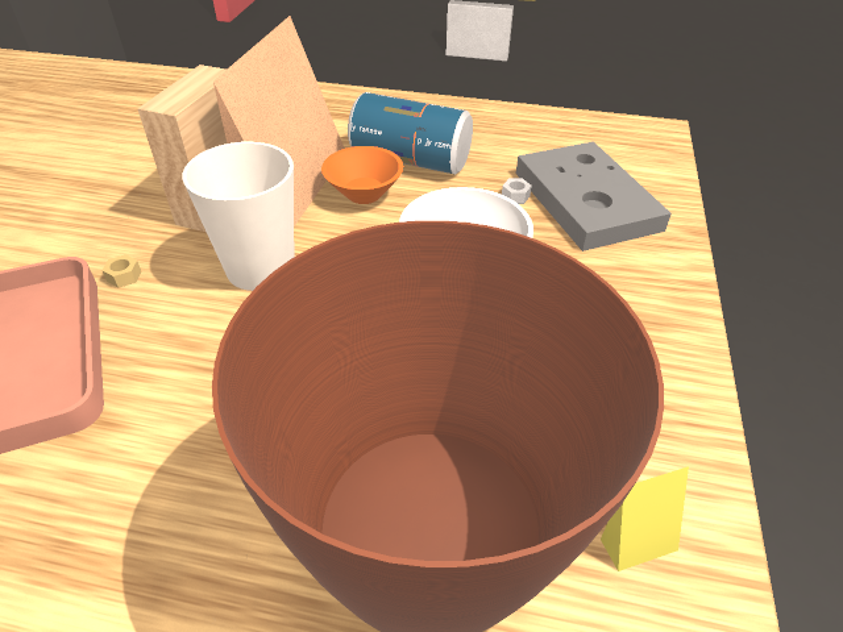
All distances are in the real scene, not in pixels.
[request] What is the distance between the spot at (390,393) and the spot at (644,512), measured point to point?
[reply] 17.0 centimetres.
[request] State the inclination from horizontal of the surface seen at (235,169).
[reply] 83°.
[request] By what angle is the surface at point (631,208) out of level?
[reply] 0°.
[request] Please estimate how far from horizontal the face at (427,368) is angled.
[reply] 78°.
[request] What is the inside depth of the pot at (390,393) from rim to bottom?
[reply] 16.1 centimetres.
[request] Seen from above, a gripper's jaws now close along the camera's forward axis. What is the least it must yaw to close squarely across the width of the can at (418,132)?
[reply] 20°.
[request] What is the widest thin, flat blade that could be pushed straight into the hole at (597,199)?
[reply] 2.9 centimetres.
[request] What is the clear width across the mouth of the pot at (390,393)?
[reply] 19.1 centimetres.
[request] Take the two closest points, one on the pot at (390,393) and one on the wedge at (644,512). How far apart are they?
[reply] 2.2 centimetres.
